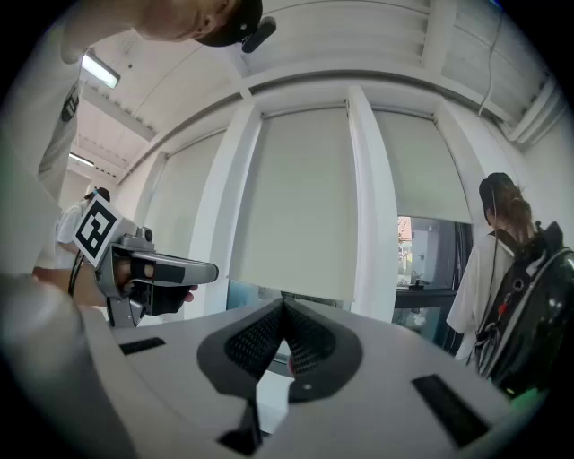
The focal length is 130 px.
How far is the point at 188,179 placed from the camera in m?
1.167

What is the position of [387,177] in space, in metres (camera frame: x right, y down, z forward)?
(0.422, -0.224, 0.469)

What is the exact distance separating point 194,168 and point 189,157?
0.309 metres

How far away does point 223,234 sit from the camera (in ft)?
2.513

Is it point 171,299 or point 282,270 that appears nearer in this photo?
point 171,299

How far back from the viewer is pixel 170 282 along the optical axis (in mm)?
118

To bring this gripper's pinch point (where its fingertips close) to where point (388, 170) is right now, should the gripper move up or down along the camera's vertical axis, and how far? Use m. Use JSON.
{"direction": "up", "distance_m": 0.309}

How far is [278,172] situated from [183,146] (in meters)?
1.637

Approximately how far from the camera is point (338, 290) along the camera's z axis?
23.77 inches

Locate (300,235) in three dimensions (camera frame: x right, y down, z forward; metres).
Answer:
(0.074, 0.026, 0.721)

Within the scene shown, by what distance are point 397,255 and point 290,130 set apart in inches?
43.24

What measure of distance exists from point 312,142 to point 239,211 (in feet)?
2.269

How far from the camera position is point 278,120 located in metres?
1.004

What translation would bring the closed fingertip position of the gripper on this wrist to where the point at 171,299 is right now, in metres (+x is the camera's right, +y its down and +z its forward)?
(-0.151, 0.042, 0.034)

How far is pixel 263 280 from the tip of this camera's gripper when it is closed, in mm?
665

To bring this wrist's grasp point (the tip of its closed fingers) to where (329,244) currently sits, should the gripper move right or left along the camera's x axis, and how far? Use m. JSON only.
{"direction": "right", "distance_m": 0.224}

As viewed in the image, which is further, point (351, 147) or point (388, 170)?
point (351, 147)

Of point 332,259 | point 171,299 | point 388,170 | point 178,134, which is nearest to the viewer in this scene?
point 171,299

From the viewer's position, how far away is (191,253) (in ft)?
2.297

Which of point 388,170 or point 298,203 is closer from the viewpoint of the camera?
point 388,170

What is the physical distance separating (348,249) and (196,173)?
4.806 ft

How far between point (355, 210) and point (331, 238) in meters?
0.200

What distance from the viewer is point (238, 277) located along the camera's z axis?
76.6 cm

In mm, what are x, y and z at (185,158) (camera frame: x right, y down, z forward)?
(-1254, -893, 1323)

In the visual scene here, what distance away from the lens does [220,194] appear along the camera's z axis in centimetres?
74.2

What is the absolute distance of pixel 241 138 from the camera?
0.851 meters

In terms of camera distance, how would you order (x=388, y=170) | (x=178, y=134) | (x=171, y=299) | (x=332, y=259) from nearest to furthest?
1. (x=171, y=299)
2. (x=388, y=170)
3. (x=332, y=259)
4. (x=178, y=134)
